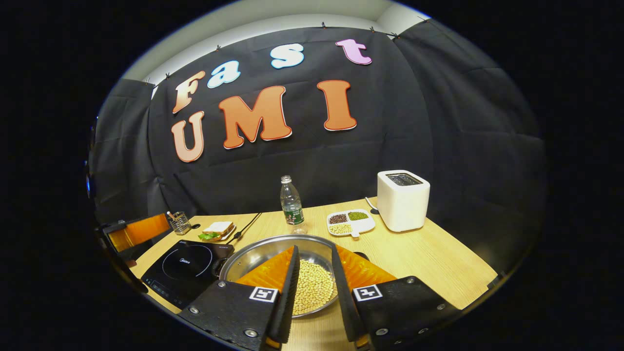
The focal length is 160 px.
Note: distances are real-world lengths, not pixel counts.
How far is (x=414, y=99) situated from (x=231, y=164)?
1090mm

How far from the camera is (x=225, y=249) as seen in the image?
347mm

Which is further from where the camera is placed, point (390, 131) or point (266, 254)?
point (390, 131)

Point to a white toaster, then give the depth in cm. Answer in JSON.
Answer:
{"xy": [402, 200], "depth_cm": 35.7}

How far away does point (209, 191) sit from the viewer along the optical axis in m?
0.735

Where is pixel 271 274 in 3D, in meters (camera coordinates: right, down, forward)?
(-0.031, 0.081, 0.093)

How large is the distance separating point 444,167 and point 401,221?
582 mm

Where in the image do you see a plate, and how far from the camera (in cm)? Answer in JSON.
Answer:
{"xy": [229, 235], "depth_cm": 50.0}

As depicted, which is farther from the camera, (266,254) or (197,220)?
(197,220)

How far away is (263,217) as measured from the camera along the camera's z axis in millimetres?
659

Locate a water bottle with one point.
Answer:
(291, 204)

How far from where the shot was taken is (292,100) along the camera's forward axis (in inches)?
25.69

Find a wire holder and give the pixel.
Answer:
(179, 222)

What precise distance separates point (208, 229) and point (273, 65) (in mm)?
928

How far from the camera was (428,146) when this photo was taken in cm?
70.2

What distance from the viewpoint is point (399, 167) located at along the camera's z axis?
0.731 m

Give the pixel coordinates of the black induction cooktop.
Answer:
(183, 267)

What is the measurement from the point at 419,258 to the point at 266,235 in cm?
48.9

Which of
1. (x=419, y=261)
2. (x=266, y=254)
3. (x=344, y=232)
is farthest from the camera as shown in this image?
(x=344, y=232)

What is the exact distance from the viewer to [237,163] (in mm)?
712

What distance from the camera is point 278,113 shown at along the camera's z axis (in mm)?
664

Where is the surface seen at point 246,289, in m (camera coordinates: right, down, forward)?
(-0.039, 0.073, 0.063)
